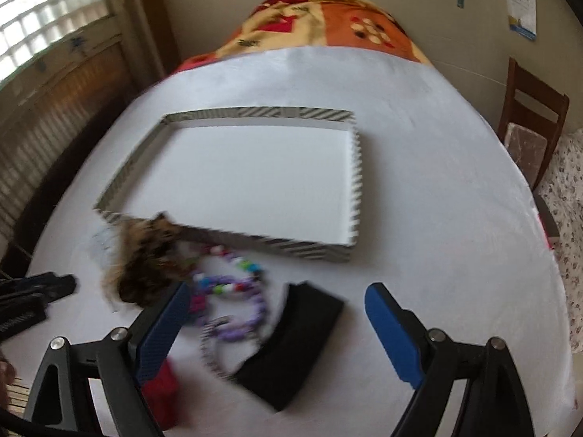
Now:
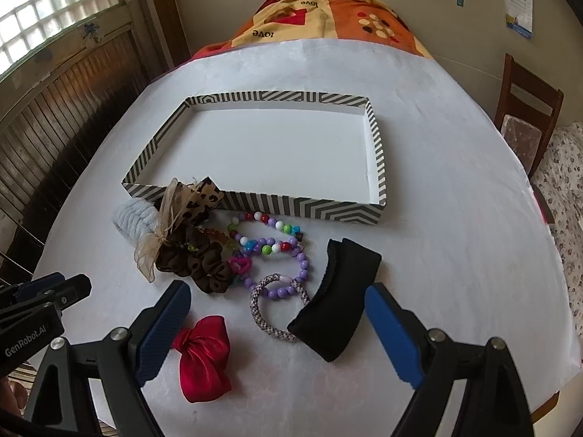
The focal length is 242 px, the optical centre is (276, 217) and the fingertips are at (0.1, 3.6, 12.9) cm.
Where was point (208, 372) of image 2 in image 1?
[157, 407]
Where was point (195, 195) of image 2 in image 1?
[148, 232]
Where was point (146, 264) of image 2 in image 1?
[111, 294]
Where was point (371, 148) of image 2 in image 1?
[349, 170]
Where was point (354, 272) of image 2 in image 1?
[309, 322]
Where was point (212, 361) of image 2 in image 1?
[161, 396]
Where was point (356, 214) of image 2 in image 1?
[321, 253]
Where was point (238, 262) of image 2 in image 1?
[192, 300]
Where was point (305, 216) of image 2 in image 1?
[267, 252]
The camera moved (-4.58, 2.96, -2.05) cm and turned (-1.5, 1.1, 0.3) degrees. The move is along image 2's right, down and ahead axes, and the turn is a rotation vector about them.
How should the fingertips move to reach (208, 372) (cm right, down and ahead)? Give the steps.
Same point in image 1: (157, 407)
Lens distortion: too large to triangulate
Estimated depth ≈ 16.1 cm
Right of the camera ≈ -5.4 cm
Down from the camera ≈ 12.5 cm
Offset = (right, down, depth) - fingertips = (-5.4, 12.5, 16.1) - (0.1, 3.6, 12.9) = (-5.5, 8.9, 3.2) cm
Between the fingers? no
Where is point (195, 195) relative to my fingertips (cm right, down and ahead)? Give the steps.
Same point in image 1: (148, 232)
Lens distortion: too large to triangulate
Estimated depth ≈ 20.7 cm
Right of the camera ≈ -7.2 cm
Down from the camera ≈ -1.9 cm
Offset = (right, down, depth) - fingertips = (-7.2, -1.9, 20.7) - (0.1, 3.6, 12.9) = (-7.3, -5.5, 7.8) cm
Between the fingers? no
